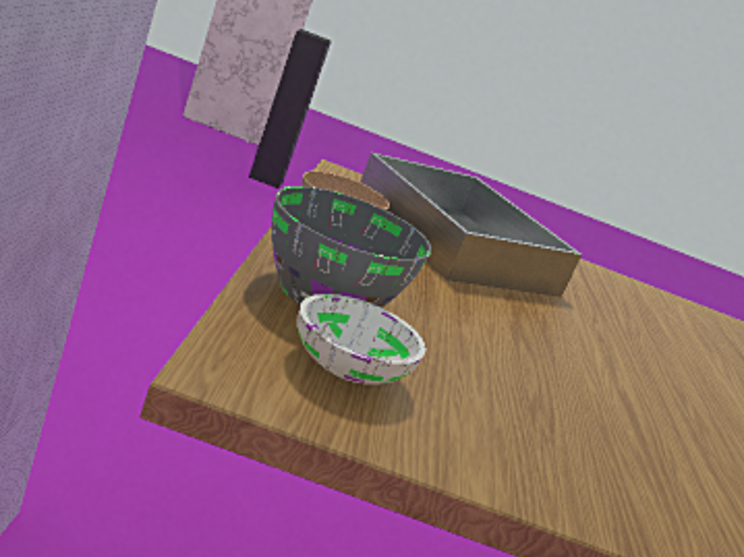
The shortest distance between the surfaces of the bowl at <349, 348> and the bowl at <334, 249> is 1.3 cm.
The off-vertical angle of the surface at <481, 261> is 0°.
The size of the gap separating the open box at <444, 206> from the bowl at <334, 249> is 13.5 cm.
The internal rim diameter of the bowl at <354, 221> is 14.7 cm.
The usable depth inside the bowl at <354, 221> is 7.2 cm.
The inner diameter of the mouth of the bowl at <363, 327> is 9.7 cm.
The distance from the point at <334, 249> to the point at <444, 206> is 54.7 cm.
